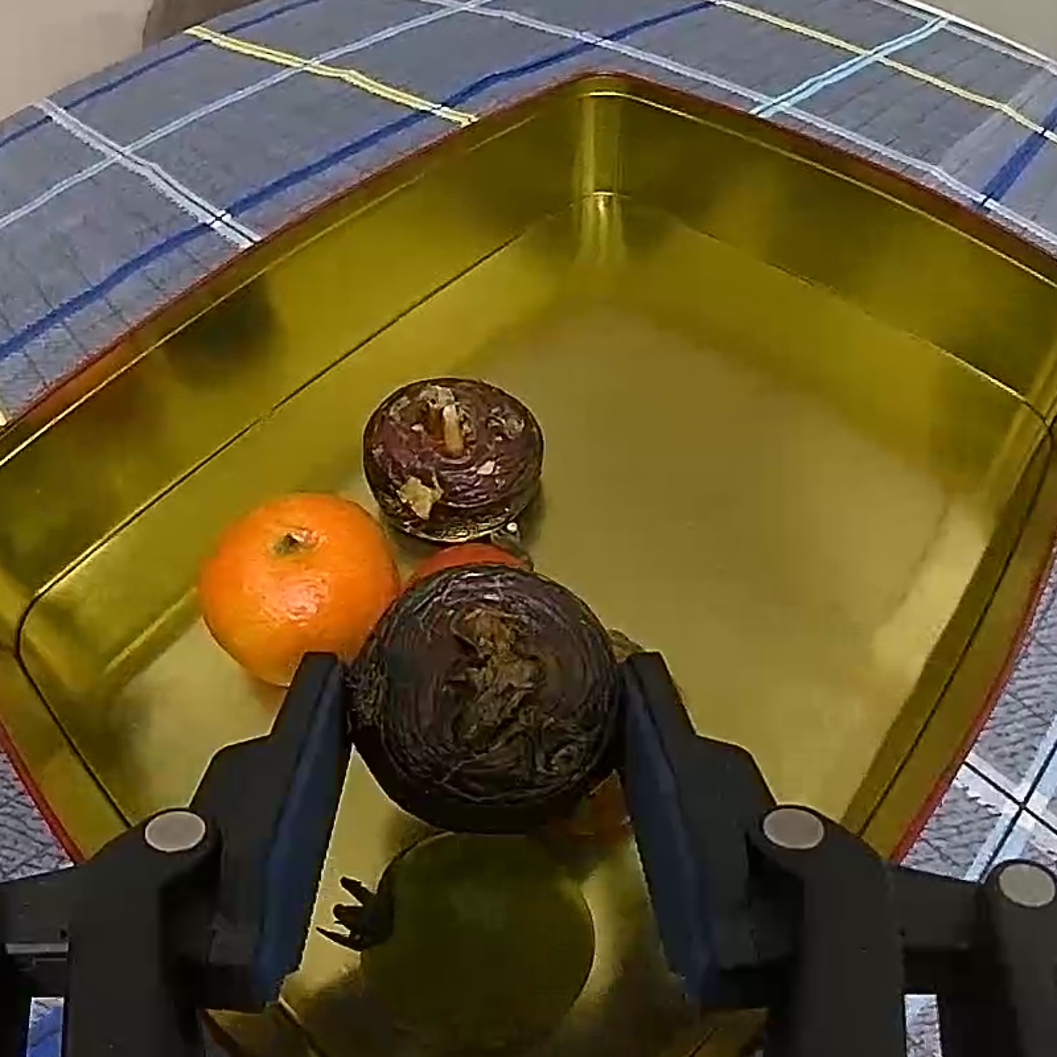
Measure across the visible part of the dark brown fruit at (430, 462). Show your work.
True size ≈ 3.9 cm
Endpoints: (364, 462), (542, 462)
Size in pixels = 542 − 364 = 178 px
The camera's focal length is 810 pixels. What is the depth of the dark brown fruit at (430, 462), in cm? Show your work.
Distance from the camera = focal length × true size / size in pixels = 810 × 3.9 / 178 = 17.7 cm
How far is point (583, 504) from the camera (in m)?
0.190
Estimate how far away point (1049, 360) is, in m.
0.179
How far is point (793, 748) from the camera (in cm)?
14.7
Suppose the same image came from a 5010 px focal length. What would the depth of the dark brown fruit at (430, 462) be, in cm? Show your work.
Distance from the camera = focal length × true size / size in pixels = 5010 × 3.9 / 178 = 109.8 cm
